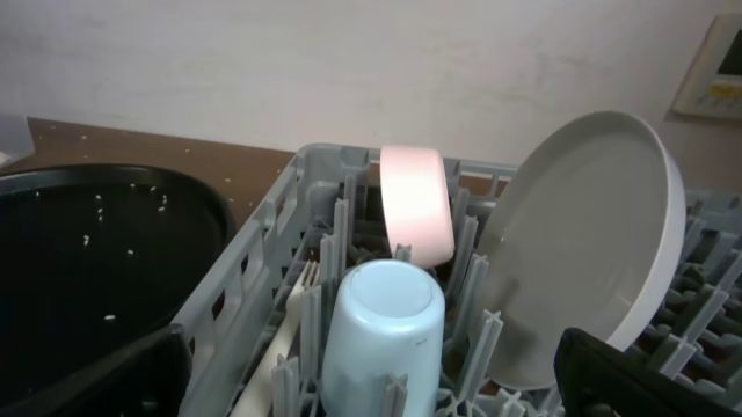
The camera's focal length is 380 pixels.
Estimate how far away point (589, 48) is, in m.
0.506
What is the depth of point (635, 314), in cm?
16.5
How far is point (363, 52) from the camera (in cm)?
55.0
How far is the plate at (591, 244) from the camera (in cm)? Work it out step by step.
True size ≈ 17.3 cm
Edge pixels: (511, 387), (644, 122)
Size in the image = √((644 − 511)² + (387 − 122)²) = 297 px
Distance = focal length × true size ÷ size in the image = 380 × 17.3 ÷ 297 = 22.1 cm
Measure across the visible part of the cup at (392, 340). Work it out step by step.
True size ≈ 6.1 cm
Edge pixels: (328, 336), (441, 344)
Size in the image = √((441 − 328)² + (344 − 336)²) = 113 px
